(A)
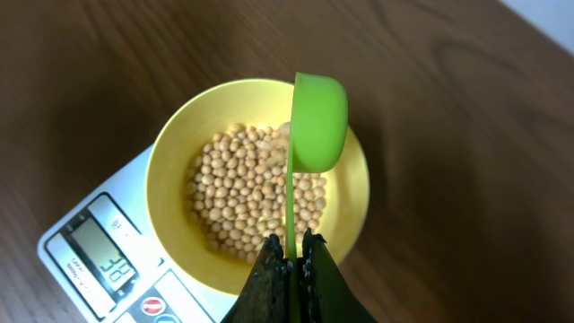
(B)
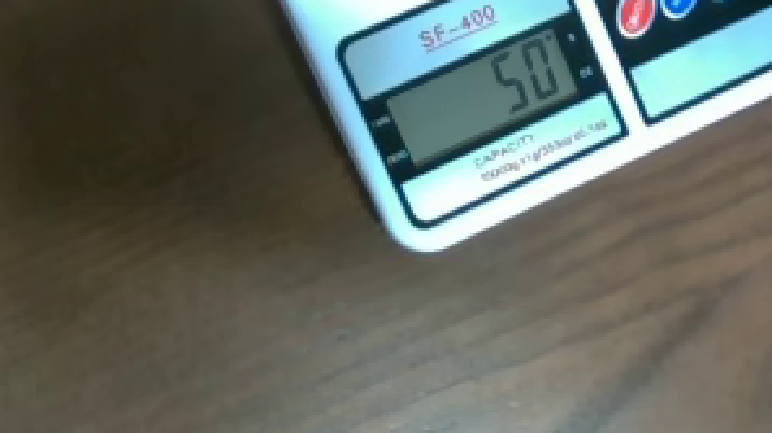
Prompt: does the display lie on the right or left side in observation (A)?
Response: Left.

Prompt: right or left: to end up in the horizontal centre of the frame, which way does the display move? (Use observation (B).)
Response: Left.

